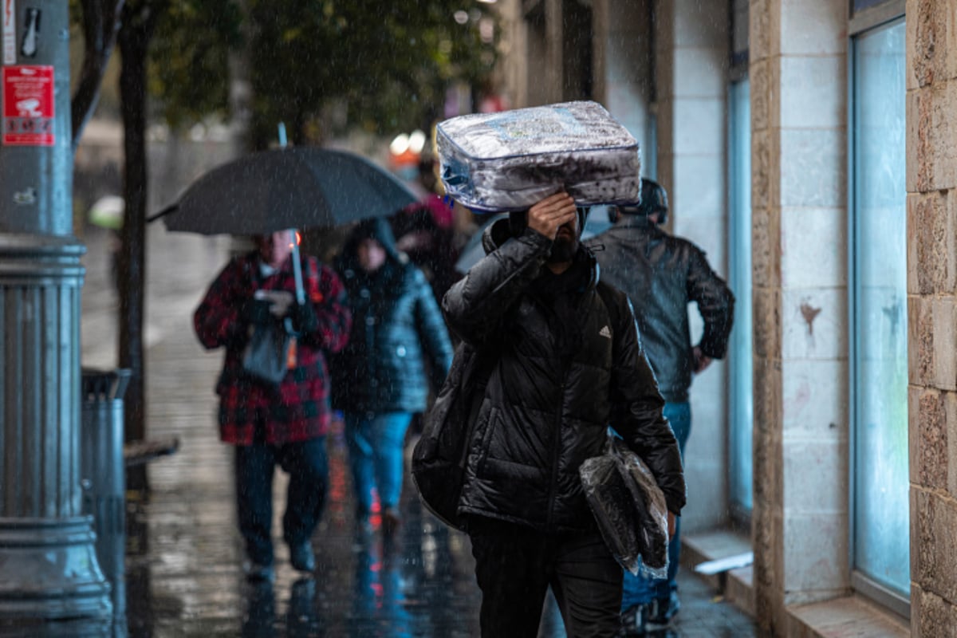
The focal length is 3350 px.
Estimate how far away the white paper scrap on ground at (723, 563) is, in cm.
1639.1
